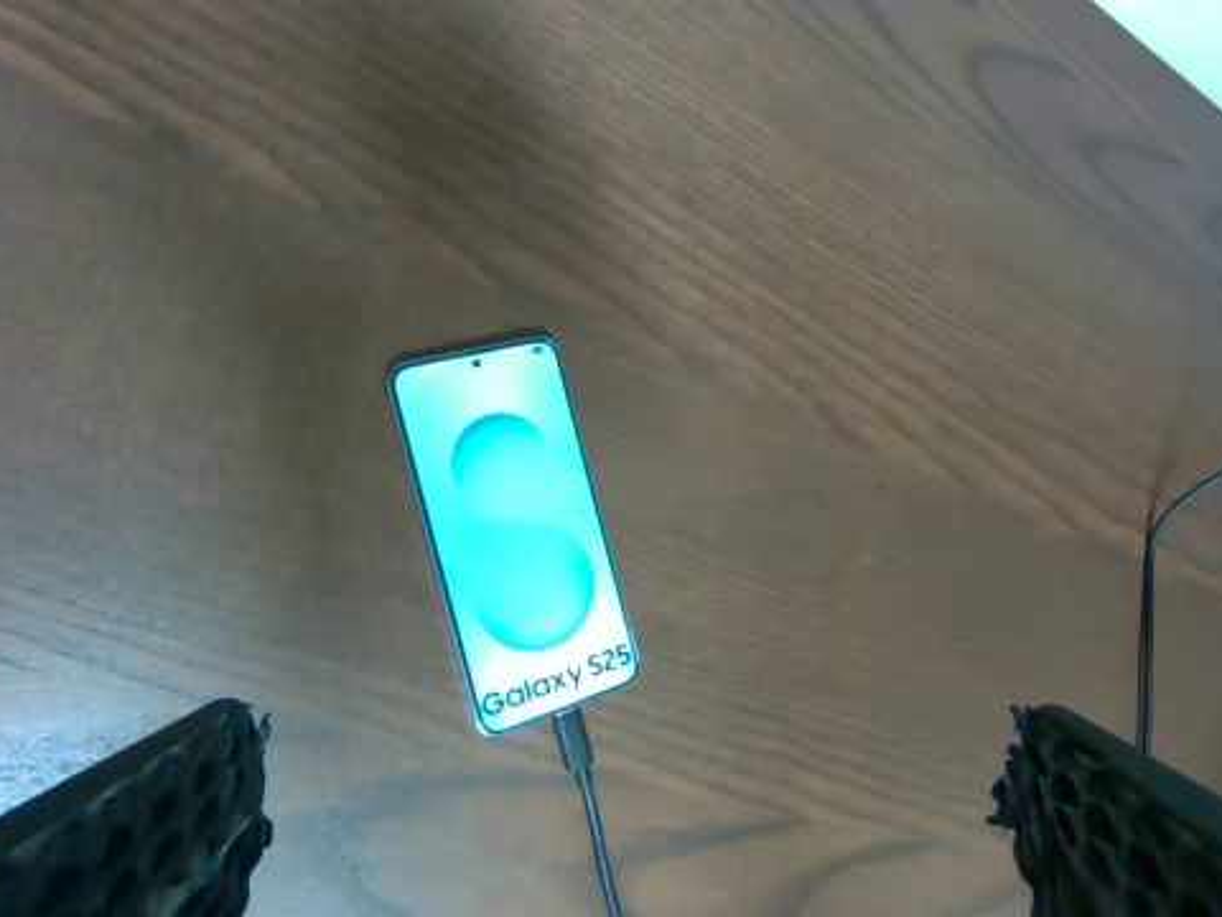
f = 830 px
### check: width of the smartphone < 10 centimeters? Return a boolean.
true

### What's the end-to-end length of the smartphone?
14.5 centimeters

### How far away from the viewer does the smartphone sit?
32.1 centimeters

